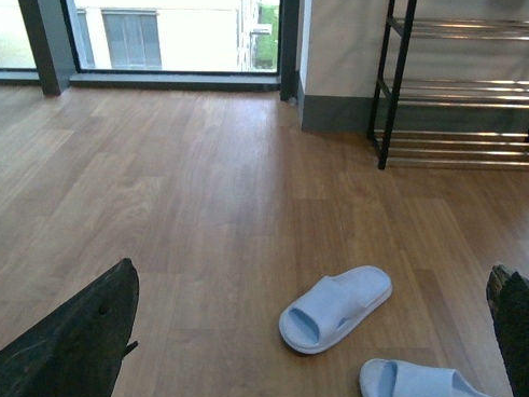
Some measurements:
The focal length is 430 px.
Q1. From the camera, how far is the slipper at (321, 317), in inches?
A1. roughly 25.4 in

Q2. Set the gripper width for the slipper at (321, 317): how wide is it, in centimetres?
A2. roughly 8.7 cm

